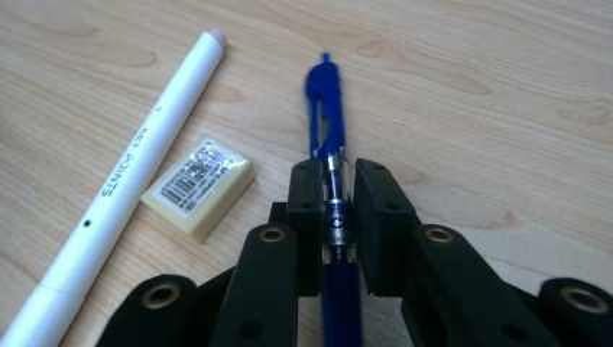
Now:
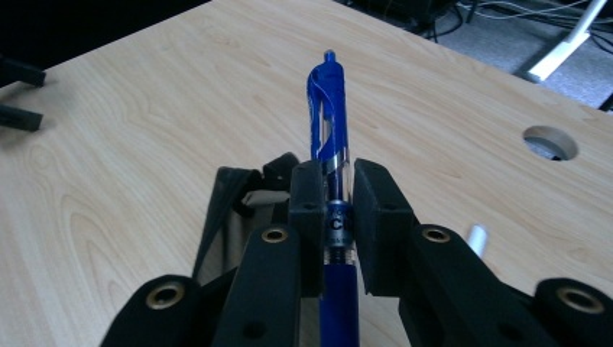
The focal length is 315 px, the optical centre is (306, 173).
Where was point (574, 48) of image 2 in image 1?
out of view
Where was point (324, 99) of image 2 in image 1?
moved
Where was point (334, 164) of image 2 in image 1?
moved
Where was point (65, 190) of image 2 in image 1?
out of view
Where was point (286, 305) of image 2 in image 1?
on the gripper
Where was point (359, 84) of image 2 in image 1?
out of view
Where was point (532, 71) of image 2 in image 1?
out of view
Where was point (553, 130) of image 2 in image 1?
out of view
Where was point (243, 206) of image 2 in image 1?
out of view
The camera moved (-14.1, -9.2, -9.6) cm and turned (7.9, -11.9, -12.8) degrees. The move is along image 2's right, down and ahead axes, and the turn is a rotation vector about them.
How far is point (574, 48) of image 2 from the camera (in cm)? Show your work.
Same point in image 1: out of view, so can't triangulate
Estimated depth ≈ 137.6 cm
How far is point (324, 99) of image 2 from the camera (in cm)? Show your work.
Same point in image 1: it moved, so can't triangulate
Estimated depth ≈ 12.7 cm
